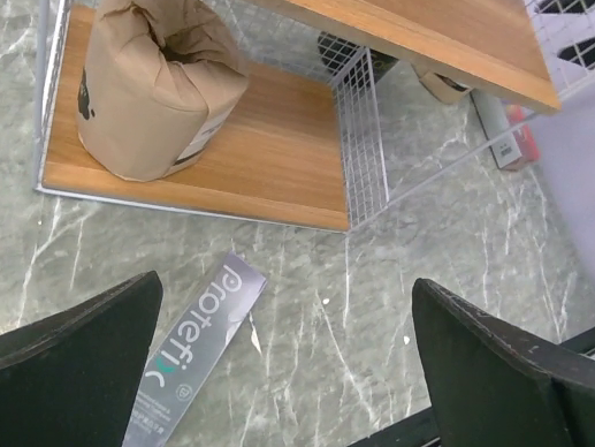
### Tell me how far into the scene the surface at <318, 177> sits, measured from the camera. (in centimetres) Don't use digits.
Forty-nine centimetres

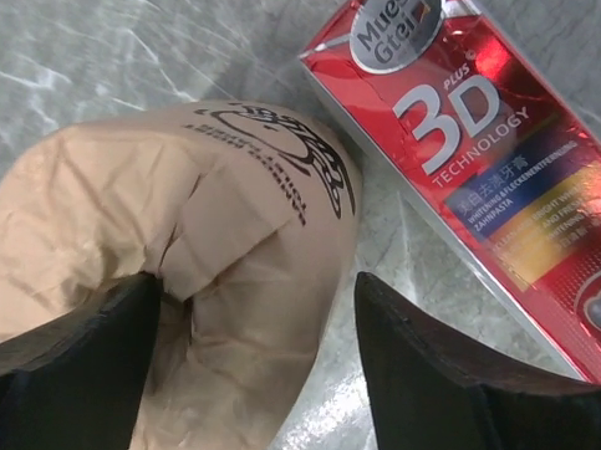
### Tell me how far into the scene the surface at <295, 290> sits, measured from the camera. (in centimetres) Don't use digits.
Twelve centimetres

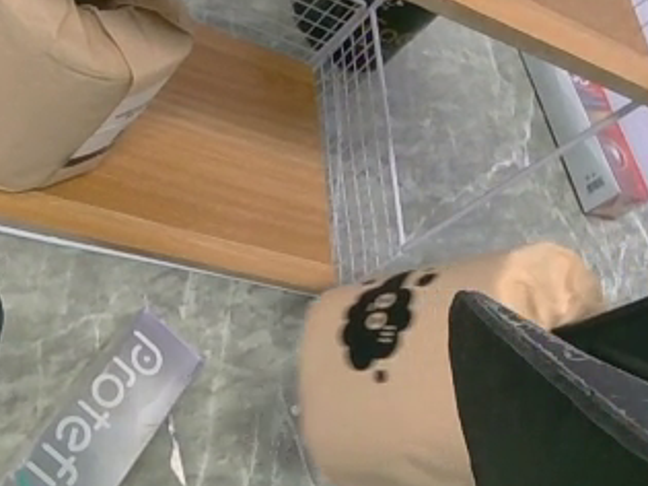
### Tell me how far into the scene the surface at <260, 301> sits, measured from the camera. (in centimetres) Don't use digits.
Fifty-one centimetres

